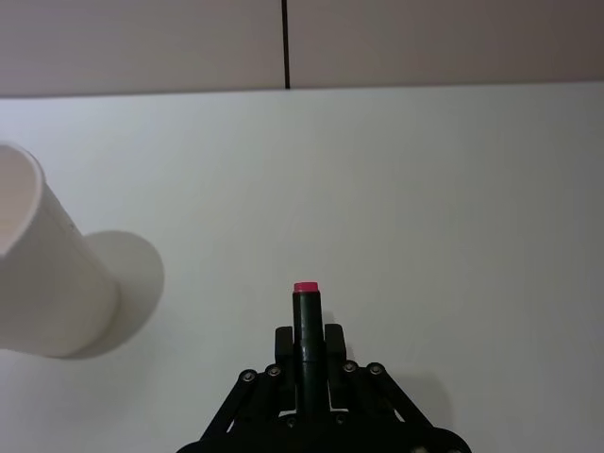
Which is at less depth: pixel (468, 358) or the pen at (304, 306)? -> pen at (304, 306)
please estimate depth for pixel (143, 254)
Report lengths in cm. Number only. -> 24.2
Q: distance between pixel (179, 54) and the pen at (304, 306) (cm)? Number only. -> 26.5
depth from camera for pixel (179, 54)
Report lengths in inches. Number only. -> 12.5
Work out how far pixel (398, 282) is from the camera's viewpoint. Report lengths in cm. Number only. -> 24.1
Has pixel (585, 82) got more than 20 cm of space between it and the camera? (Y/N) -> Y.
